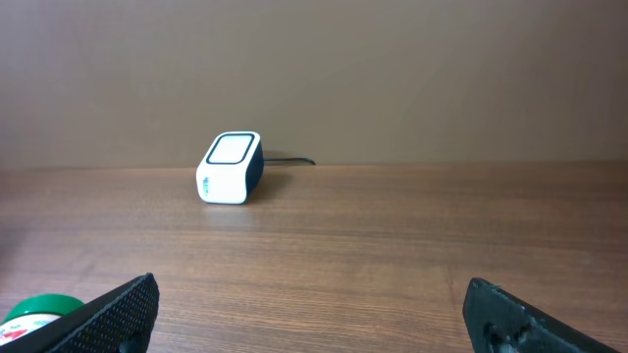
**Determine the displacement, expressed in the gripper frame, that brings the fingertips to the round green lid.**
Left: 220 millimeters / down: 143 millimeters / forward: 128 millimeters

